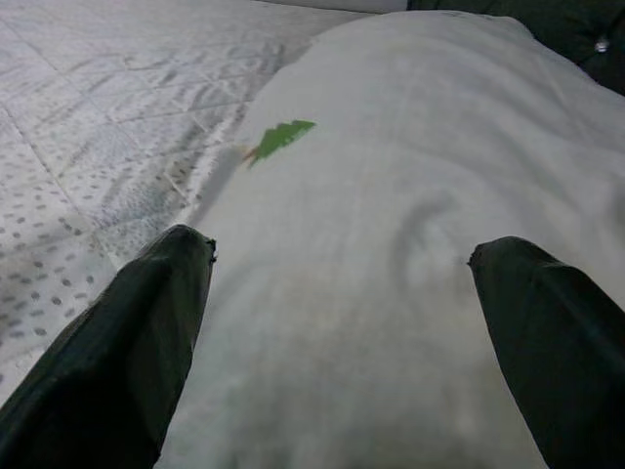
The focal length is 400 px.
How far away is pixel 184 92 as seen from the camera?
0.621 m

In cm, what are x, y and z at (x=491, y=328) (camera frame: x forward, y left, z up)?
(9.5, -4.3, -2.3)

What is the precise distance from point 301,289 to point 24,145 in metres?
0.456

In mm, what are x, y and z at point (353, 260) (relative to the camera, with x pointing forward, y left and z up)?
(162, -16, -12)

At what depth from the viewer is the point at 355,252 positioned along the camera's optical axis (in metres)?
0.163

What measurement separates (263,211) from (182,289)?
0.121 metres

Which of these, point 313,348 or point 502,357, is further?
point 313,348

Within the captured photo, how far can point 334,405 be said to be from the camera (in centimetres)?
14.8

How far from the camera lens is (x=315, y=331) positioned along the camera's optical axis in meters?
0.155

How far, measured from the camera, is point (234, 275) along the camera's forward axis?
0.584ft

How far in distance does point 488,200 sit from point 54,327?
29.1 cm

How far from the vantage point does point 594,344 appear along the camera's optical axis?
0.062 metres

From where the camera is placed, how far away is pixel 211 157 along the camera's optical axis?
485 mm

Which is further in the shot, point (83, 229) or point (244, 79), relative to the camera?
point (244, 79)

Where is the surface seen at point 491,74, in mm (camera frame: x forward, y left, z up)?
(253, -115, 100)

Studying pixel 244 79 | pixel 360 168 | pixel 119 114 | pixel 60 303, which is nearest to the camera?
pixel 360 168

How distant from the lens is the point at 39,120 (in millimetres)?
504

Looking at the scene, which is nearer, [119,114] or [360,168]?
[360,168]

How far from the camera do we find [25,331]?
27.5cm

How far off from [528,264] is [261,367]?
0.112m

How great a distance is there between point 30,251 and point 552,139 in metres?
0.385

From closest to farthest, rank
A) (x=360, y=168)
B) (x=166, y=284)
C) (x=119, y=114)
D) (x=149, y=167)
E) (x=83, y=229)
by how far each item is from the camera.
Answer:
(x=166, y=284)
(x=360, y=168)
(x=83, y=229)
(x=149, y=167)
(x=119, y=114)

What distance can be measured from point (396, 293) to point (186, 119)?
0.486 metres
